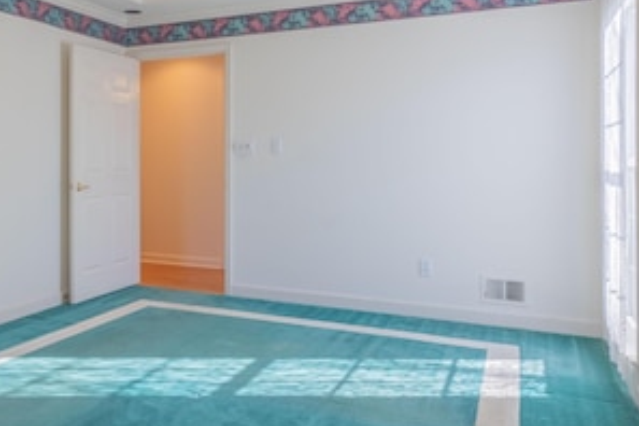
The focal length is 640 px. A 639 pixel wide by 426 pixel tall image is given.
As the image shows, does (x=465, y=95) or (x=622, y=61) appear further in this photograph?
(x=465, y=95)

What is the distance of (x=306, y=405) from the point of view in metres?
3.27

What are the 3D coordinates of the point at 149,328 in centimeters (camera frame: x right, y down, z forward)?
(-120, 81, 443)

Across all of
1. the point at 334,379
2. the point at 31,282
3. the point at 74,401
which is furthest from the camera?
the point at 31,282

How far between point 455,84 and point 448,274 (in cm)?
139

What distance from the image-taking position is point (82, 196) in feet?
16.4

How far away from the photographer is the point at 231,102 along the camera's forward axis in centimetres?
546

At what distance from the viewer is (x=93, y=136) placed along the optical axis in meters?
5.08

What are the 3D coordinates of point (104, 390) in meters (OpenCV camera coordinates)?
(-1.12, 0.92, 3.24)

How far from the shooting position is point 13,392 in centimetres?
309

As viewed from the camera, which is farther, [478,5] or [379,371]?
[478,5]

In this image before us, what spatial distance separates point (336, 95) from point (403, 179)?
0.83 m

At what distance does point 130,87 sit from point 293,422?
3600 millimetres

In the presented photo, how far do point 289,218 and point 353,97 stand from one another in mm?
1114

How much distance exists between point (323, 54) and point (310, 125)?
0.58 meters

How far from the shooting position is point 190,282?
6.14 metres

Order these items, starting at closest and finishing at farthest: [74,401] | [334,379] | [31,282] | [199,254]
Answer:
1. [74,401]
2. [334,379]
3. [31,282]
4. [199,254]

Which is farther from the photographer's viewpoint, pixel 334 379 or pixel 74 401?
pixel 334 379

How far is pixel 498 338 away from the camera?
468cm

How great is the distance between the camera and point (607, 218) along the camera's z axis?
447 centimetres

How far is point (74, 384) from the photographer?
328 centimetres

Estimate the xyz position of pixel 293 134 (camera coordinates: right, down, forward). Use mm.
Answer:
(-236, -653, 5313)

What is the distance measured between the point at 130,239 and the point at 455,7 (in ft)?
10.9
